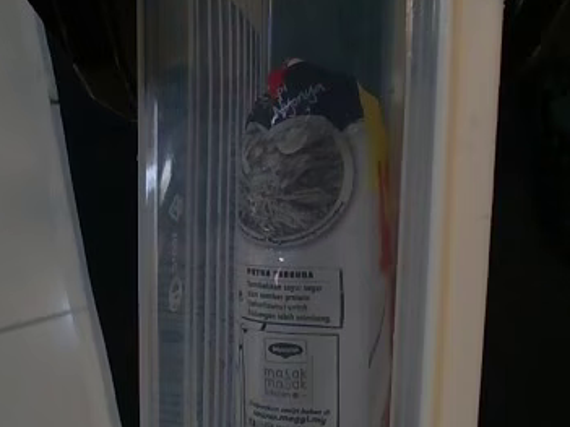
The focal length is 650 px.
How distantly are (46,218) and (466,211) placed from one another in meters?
0.709

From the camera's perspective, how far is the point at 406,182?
0.102 m

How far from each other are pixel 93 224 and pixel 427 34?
671 millimetres

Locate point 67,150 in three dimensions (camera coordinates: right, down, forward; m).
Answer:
(-0.255, -0.075, 0.736)

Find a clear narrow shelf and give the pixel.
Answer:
(172, 205)

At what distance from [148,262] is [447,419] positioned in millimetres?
65

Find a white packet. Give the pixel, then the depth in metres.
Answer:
(309, 335), 0.120 metres

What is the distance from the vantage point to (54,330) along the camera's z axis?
72.6 centimetres

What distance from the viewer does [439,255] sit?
103mm

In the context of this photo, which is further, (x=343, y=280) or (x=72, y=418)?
(x=72, y=418)

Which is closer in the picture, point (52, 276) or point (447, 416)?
point (447, 416)

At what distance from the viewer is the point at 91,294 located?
71.2 cm

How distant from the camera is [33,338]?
733 millimetres

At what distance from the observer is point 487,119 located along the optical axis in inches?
3.73

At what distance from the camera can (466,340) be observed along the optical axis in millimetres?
113

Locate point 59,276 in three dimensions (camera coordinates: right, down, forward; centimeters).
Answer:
(-26.1, 7.3, 72.8)

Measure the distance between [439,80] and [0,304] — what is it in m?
0.764

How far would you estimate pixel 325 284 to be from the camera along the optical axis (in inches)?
4.60
